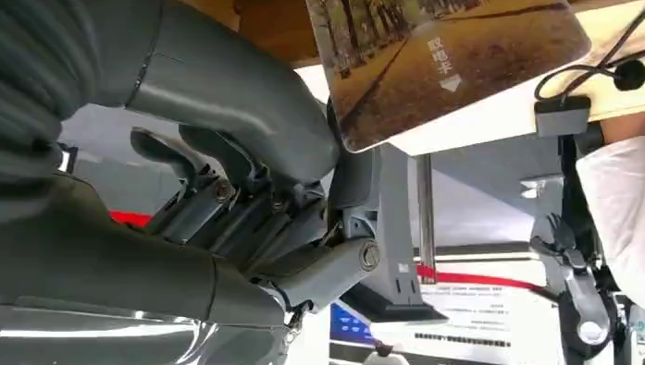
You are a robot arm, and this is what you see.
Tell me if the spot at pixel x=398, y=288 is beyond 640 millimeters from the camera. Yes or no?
Yes
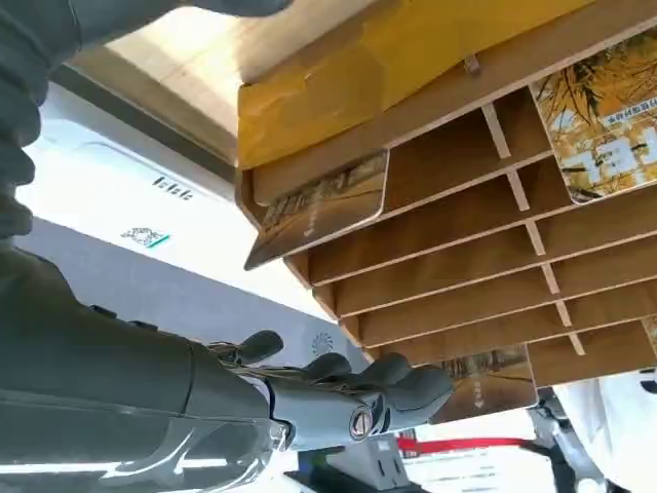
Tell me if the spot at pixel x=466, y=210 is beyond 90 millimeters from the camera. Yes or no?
Yes
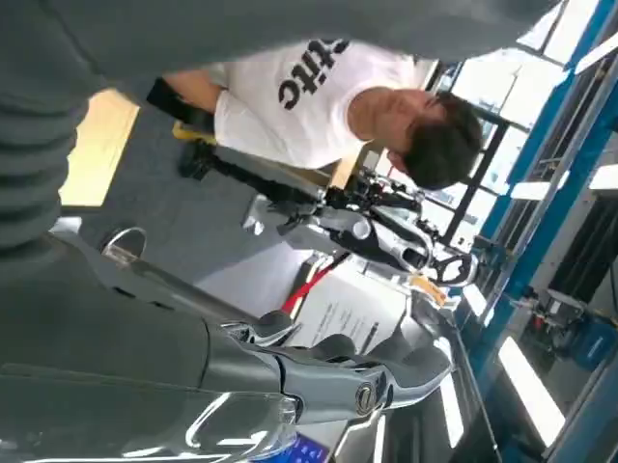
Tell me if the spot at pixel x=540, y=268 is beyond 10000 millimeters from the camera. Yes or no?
No
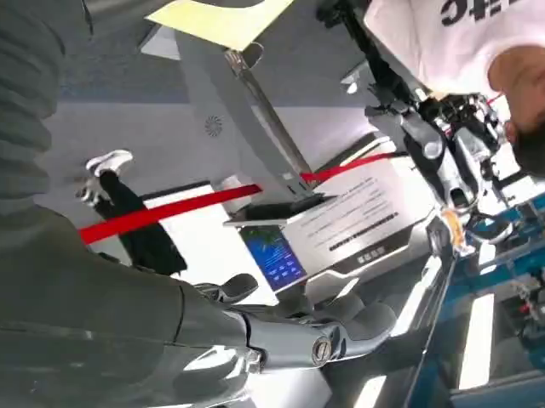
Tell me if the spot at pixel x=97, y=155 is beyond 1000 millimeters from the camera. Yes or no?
Yes
